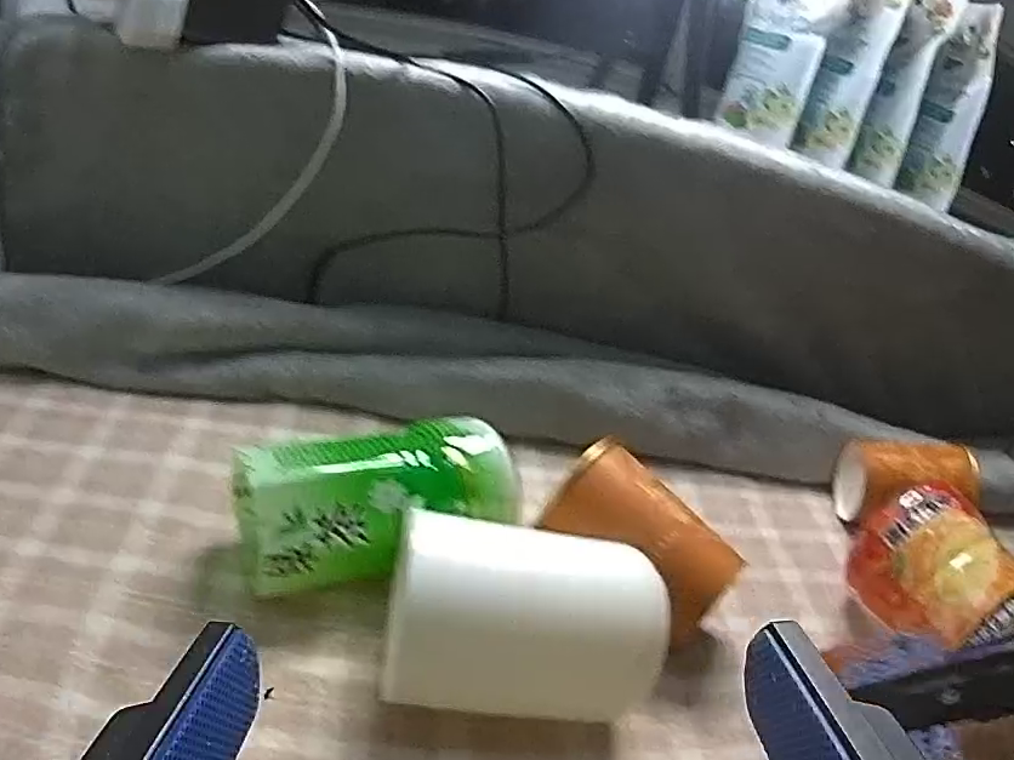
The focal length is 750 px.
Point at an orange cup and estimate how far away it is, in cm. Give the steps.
Pixel: (608, 497)
Endpoints: (568, 475), (712, 603)
Size in pixels = √((712 - 568)² + (603 - 475)²) = 193 px
Physical size ≈ 8.2 cm
Depth = focal length · physical size / size in pixels = 750 · 8.2 / 193 = 31.9 cm
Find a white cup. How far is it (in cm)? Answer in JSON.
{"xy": [506, 618], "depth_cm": 24.1}
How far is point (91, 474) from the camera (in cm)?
33.1
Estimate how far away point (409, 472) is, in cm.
30.2
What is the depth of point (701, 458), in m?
0.465
